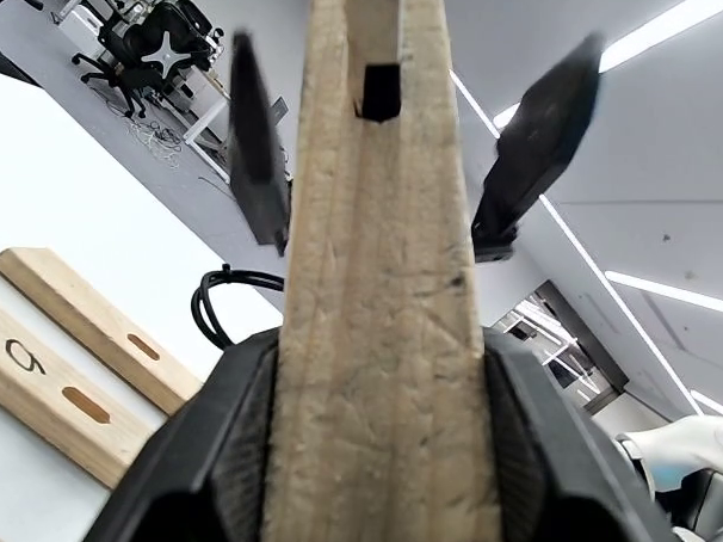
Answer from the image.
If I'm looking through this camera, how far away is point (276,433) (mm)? 70 mm, roughly.
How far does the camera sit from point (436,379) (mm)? About 72 mm from the camera.
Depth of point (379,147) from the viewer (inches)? Maybe 4 in.
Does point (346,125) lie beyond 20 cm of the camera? No.
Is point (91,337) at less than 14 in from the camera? Yes.
